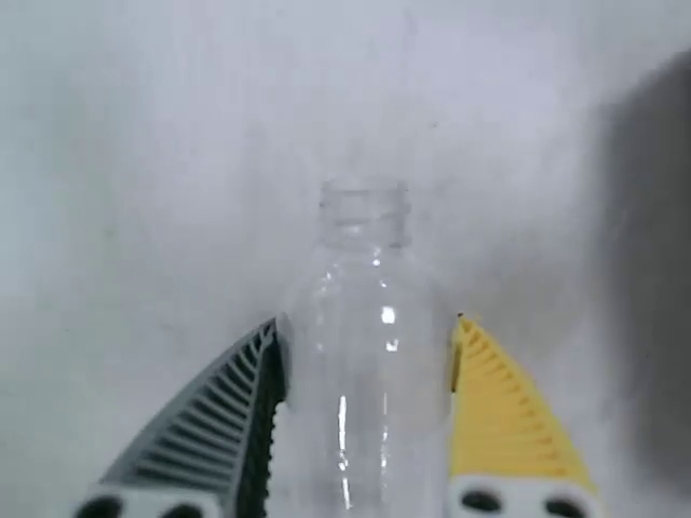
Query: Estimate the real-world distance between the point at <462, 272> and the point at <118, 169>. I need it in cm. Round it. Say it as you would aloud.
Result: thirteen centimetres
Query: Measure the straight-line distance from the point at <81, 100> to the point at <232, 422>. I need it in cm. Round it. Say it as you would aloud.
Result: fifteen centimetres
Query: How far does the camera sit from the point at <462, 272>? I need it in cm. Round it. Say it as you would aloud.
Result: seventeen centimetres
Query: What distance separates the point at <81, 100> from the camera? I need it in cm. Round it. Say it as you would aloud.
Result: eighteen centimetres
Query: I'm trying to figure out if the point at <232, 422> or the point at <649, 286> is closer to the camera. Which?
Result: the point at <232, 422>
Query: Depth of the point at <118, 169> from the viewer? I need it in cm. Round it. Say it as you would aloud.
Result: eighteen centimetres
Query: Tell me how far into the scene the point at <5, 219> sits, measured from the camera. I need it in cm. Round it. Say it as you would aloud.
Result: eighteen centimetres
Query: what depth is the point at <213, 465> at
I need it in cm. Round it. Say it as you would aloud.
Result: eight centimetres
